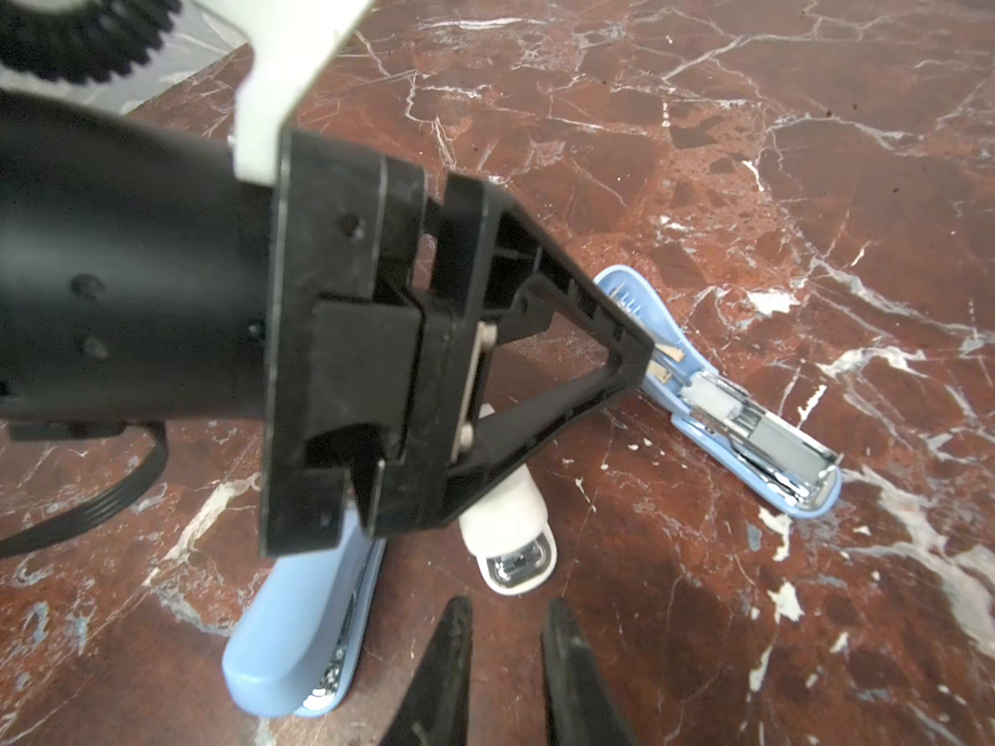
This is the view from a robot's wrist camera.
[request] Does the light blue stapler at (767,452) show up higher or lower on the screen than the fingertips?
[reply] The light blue stapler at (767,452) is higher in the shot.
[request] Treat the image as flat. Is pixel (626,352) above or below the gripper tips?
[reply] Pixel (626,352) appears above the gripper tips in the image.
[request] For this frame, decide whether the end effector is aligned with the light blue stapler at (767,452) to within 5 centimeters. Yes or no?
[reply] no
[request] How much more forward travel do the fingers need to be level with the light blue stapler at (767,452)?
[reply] 60 millimeters or so.
